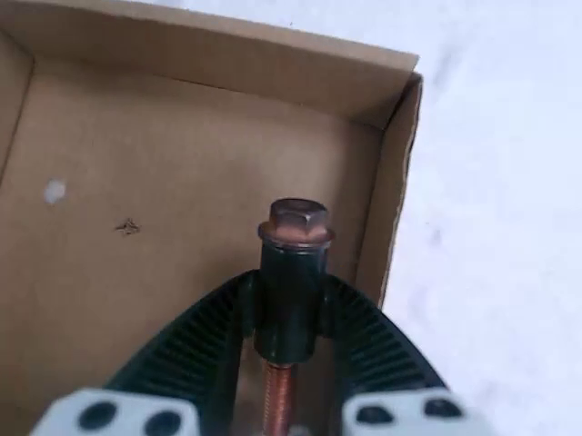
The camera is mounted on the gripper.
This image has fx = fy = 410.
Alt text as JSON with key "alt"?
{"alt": "A gripper holds a copper-coloured bolt with a dark sleeve above an open cardboard box on a white surface."}
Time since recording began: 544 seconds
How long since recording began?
544 seconds
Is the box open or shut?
The box is open at the top.
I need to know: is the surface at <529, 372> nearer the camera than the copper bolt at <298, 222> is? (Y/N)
N
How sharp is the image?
The image is somewhat soft and low in detail.
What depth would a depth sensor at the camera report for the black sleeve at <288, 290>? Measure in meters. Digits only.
0.116
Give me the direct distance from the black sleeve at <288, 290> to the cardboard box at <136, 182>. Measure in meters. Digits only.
0.089
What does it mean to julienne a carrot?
Cut it into thin matchstick strips
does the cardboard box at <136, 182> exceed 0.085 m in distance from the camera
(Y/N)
Y
